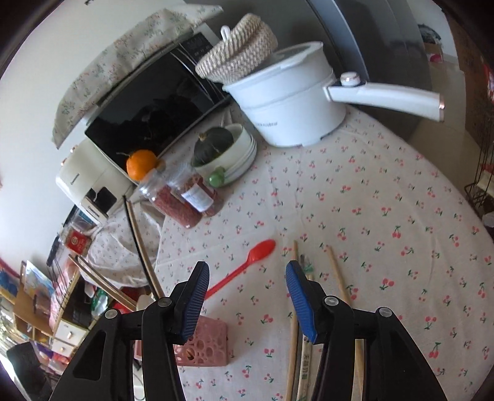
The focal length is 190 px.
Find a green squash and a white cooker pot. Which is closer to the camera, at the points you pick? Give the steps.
Green squash: at (213, 142), depth ≈ 38.1 cm
White cooker pot: at (294, 99), depth ≈ 27.4 cm
Comparison: 27.4 < 38.1
Answer: white cooker pot
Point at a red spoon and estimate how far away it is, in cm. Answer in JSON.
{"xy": [265, 248], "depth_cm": 27.9}
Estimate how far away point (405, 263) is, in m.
0.155
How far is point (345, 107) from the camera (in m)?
0.361
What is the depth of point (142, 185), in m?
0.327
